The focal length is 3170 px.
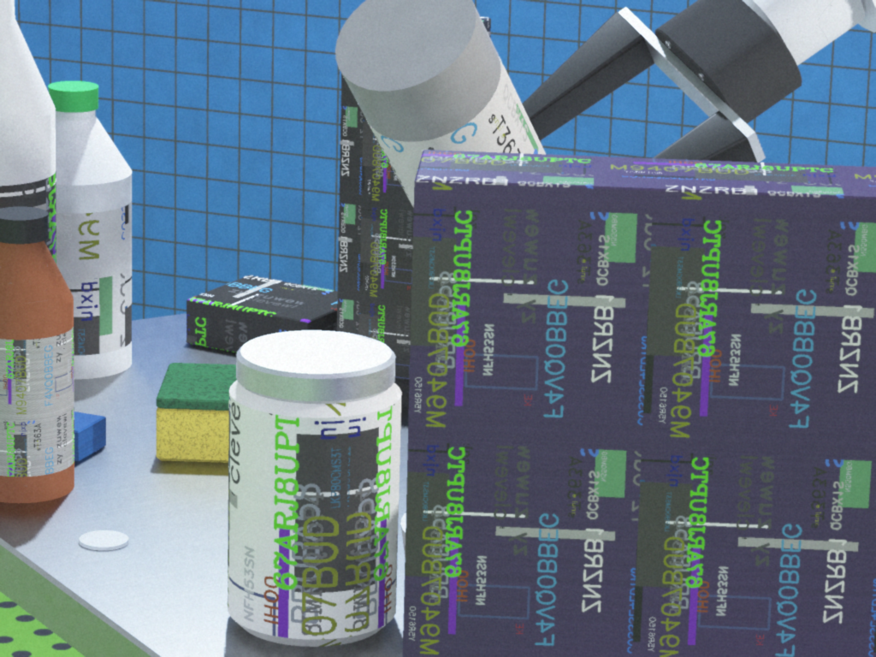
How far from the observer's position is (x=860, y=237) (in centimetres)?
125.0

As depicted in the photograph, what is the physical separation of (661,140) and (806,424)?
3.05 meters

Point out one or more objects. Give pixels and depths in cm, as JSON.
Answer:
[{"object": "coin", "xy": [103, 540], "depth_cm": 164.1}]

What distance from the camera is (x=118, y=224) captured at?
190.8 cm

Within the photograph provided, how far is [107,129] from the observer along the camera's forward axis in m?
4.60

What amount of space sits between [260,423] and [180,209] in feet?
10.27

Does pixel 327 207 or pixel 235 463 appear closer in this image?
pixel 235 463

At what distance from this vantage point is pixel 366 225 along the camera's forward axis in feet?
6.29

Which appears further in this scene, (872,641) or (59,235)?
(59,235)

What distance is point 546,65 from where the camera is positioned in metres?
4.33

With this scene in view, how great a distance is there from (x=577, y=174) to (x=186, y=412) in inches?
21.39

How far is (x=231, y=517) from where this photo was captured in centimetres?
151.8

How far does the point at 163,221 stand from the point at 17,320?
2.94 meters

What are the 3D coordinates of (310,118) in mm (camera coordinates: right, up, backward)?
(-180, 297, -4480)

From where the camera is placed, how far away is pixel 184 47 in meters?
4.52

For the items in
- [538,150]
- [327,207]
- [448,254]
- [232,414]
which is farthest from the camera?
[327,207]

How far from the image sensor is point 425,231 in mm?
1259

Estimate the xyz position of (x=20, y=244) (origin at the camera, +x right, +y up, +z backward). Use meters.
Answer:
(-0.221, 0.045, -1.675)
